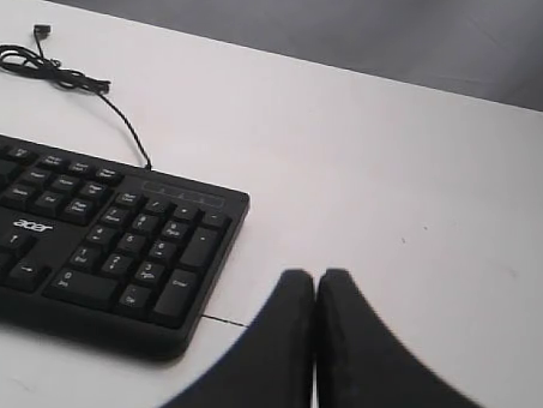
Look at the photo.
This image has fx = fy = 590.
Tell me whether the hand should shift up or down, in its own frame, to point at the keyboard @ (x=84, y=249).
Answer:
down
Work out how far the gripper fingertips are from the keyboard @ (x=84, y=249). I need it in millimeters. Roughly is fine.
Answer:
254
